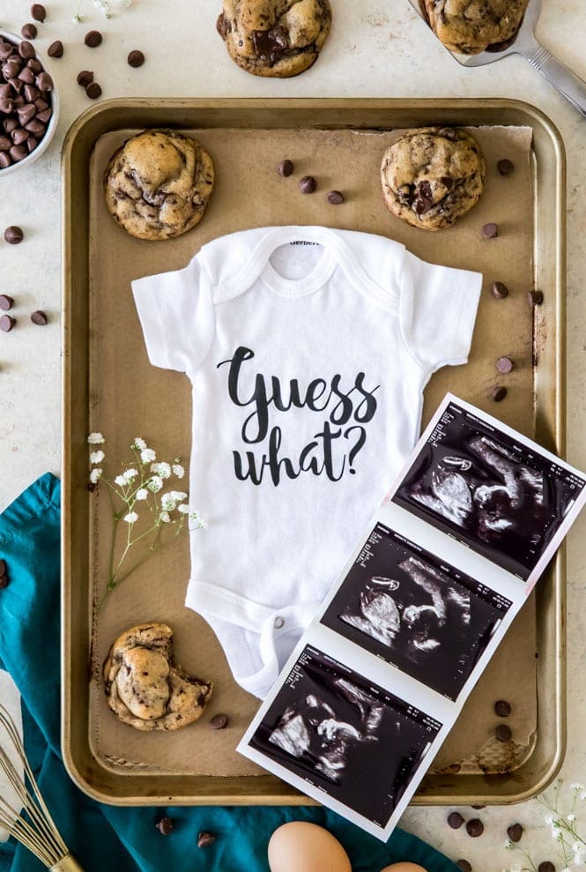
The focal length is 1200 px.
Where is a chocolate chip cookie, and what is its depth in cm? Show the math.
Pixel: (152, 681)
Edges: (118, 637), (185, 726)
Span in pixels = √((185 - 118)² + (726 - 637)²) = 111 px
Physical span ≈ 7.1 cm
Distance = focal length · physical span / span in pixels = 1200 · 7.1 / 111 = 76.8 cm
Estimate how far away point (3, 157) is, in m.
0.76
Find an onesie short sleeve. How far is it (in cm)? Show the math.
Pixel: (437, 312)
Edges: (432, 264), (442, 365)
Span in pixels = √((442 - 432)² + (365 - 264)²) = 101 px
Physical span ≈ 6.6 cm
Distance = focal length · physical span / span in pixels = 1200 · 6.6 / 101 = 78.4 cm
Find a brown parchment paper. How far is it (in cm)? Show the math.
Pixel: (169, 409)
Edges: (222, 775), (350, 131)
Span in pixels = √((350 - 222)² + (775 - 131)²) = 657 px
Physical span ≈ 42.7 cm
Distance = focal length · physical span / span in pixels = 1200 · 42.7 / 657 = 78.0 cm
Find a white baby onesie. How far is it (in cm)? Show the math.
Pixel: (294, 410)
Edges: (238, 681), (337, 230)
Span in pixels = √((337 - 238)² + (681 - 230)²) = 462 px
Physical span ≈ 29.9 cm
Distance = focal length · physical span / span in pixels = 1200 · 29.9 / 462 = 77.7 cm
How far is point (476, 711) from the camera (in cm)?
78.4
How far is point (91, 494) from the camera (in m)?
0.78
